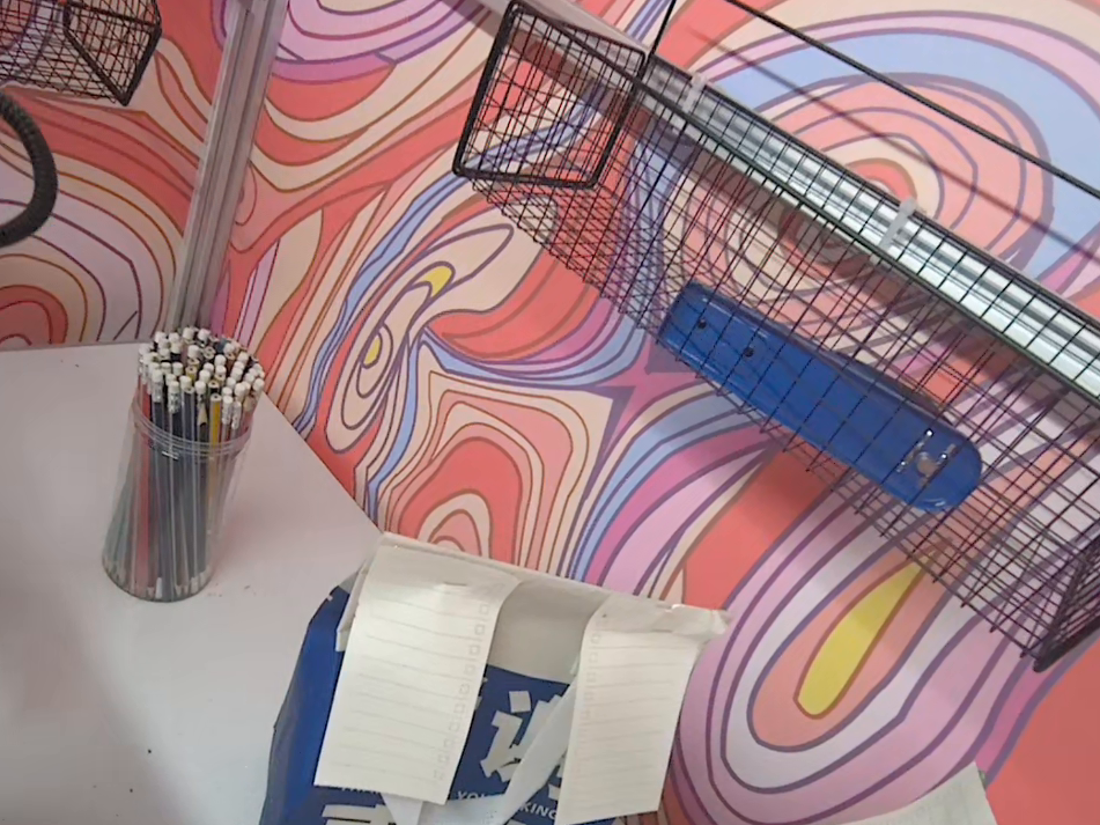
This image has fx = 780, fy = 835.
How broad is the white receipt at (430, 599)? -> 0.069 m
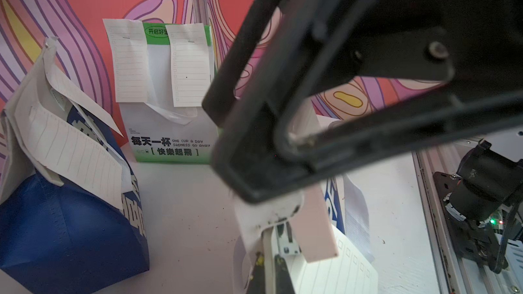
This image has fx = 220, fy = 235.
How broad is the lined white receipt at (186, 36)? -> 0.072 m
